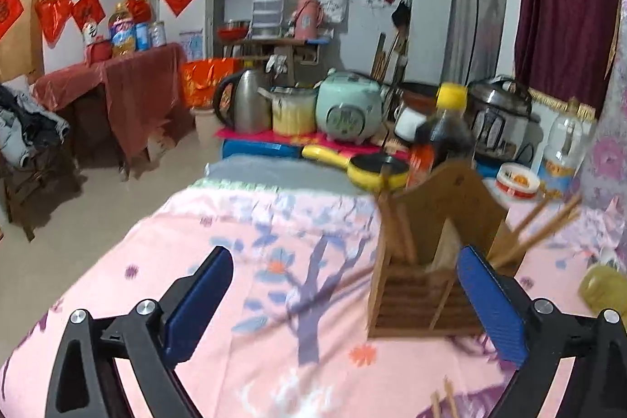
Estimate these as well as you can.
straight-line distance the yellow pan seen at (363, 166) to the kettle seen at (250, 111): 48.3 centimeters
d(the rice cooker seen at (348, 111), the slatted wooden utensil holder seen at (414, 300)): 65.2 centimeters
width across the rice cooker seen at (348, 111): 21.1 centimeters
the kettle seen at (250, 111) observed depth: 90.3 centimeters
